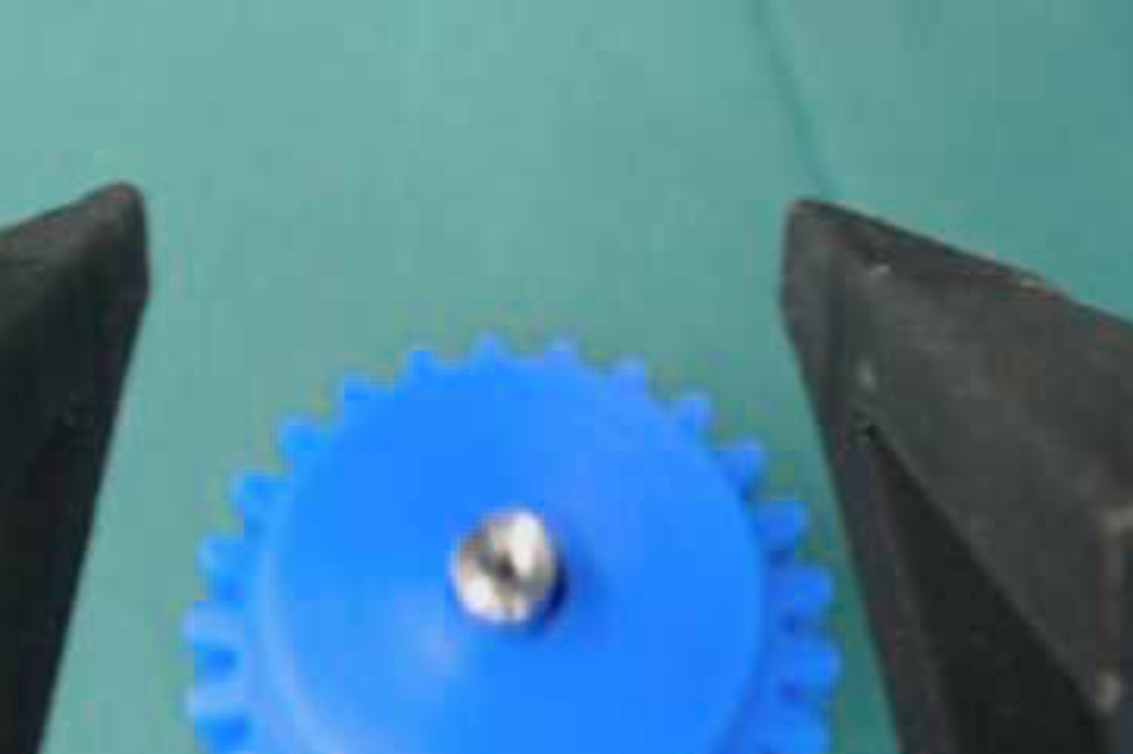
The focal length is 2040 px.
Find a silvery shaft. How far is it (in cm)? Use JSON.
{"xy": [502, 567], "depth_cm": 23.0}
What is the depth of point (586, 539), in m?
0.238
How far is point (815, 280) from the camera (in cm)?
15.8
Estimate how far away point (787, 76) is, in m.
0.325
